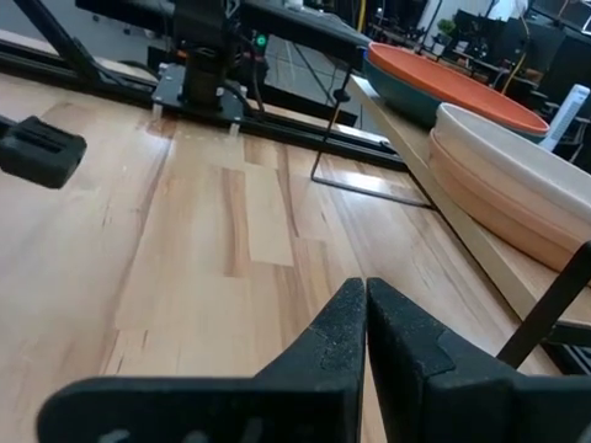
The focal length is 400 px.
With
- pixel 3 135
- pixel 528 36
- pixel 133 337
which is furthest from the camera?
pixel 528 36

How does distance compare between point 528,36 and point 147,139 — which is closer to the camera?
point 147,139

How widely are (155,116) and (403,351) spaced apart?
0.565 meters

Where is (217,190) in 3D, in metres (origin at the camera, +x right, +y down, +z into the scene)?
(-0.085, -0.035, 0.453)

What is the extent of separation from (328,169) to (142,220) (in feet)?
0.993

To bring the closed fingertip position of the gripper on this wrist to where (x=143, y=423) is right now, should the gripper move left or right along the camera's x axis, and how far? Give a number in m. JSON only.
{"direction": "left", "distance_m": 0.033}

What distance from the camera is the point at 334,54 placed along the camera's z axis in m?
1.047

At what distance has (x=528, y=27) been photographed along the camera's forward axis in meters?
3.615

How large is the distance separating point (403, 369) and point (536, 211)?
0.137 meters

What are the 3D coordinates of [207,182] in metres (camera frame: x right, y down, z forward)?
(-0.098, -0.044, 0.459)

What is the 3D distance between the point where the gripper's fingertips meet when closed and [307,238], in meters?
0.318

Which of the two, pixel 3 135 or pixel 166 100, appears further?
pixel 166 100

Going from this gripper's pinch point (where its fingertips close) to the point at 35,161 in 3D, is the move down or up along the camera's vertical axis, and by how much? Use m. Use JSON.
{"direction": "up", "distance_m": 0.053}

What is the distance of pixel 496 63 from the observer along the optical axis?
154.12 inches

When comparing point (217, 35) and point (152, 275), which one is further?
point (217, 35)

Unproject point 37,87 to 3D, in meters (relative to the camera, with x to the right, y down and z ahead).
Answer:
(-0.324, -0.169, 0.530)

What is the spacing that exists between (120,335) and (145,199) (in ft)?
0.544

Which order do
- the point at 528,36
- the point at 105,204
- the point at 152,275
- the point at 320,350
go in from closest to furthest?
the point at 320,350 < the point at 152,275 < the point at 105,204 < the point at 528,36

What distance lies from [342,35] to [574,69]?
3.887 m

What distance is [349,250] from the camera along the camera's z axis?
0.428m

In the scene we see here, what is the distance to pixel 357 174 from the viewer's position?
0.617 m

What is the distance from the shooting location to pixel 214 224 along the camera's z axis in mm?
396

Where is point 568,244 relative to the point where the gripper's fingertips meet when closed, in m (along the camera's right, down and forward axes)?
(0.099, -0.009, 0.055)

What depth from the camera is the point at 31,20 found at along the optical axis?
1.707 ft

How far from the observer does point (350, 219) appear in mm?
489

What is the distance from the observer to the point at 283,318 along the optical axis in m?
0.316

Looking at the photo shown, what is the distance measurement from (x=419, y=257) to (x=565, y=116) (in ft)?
13.204
